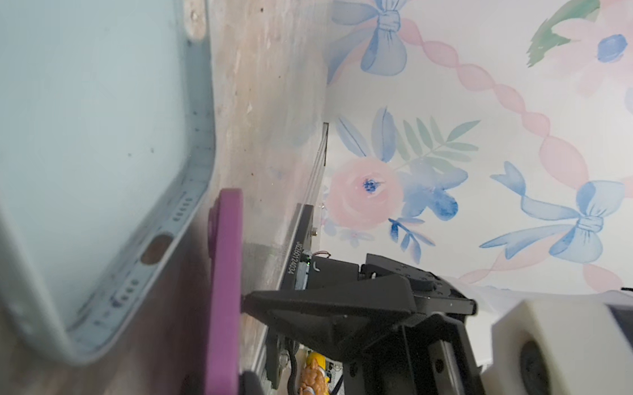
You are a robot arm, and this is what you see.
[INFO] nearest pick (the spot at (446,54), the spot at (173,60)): the spot at (173,60)
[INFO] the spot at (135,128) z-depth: 8 cm
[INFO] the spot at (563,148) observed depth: 64 cm
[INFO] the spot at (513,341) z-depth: 14 cm
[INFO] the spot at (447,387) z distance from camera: 19 cm
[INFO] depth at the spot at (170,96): 10 cm
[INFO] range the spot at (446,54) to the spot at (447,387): 49 cm
